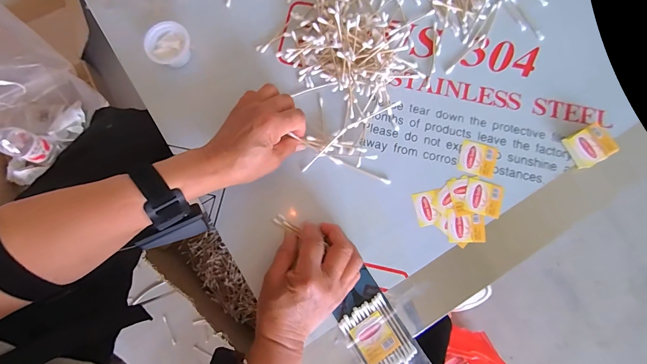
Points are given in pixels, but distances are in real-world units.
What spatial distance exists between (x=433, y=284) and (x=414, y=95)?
0.230 metres

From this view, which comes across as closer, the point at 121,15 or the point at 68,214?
the point at 68,214

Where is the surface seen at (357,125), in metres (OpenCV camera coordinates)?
(0.042, -0.068, 0.391)

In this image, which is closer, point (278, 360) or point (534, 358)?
point (278, 360)

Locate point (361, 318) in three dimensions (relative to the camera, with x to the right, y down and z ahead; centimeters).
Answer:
(4.2, 15.3, 35.9)

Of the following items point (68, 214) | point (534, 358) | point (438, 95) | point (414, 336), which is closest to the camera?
point (68, 214)

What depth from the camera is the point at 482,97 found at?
40.6 cm

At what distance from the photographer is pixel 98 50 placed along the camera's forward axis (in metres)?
0.836

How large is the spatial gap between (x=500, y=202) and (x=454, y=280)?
0.108 m

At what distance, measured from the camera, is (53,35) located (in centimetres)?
94.4

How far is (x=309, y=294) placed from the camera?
30.7 cm

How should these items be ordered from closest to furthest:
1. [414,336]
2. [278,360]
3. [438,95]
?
1. [278,360]
2. [414,336]
3. [438,95]

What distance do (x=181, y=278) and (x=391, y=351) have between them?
0.530m

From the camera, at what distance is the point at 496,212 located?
0.379 meters

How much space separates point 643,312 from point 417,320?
82.4 cm

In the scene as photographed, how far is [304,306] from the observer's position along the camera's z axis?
311mm

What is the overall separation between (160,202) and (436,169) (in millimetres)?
306

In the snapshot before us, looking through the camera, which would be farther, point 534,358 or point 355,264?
point 534,358

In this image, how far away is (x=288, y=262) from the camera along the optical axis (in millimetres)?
339

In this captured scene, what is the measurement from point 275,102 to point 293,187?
10.1 cm

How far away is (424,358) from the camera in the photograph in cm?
35.4

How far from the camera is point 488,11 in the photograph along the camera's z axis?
1.381 ft

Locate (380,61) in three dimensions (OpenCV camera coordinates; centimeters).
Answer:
(6.8, -14.4, 38.4)
